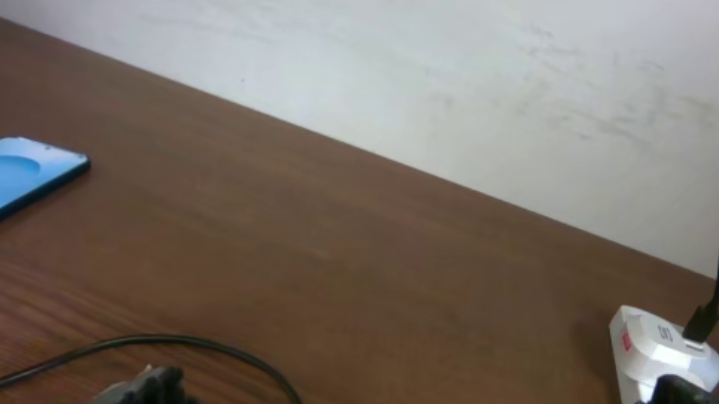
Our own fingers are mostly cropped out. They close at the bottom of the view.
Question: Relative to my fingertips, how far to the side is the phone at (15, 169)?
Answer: It comes to 12.9 inches to the left.

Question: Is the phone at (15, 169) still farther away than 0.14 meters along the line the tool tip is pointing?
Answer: Yes.

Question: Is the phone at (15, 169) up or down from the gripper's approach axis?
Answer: It's down.

